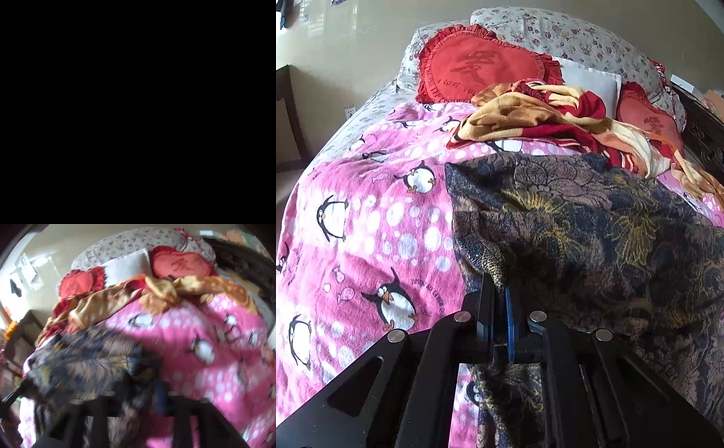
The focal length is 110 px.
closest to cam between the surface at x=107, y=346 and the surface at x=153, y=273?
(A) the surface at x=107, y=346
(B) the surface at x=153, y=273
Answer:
A
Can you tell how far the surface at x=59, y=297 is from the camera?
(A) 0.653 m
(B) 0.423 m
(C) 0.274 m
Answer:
A
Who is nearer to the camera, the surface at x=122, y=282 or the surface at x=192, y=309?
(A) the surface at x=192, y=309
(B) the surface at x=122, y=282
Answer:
A
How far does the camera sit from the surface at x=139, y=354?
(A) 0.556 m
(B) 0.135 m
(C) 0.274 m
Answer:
B
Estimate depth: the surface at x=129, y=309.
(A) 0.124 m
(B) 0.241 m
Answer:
B
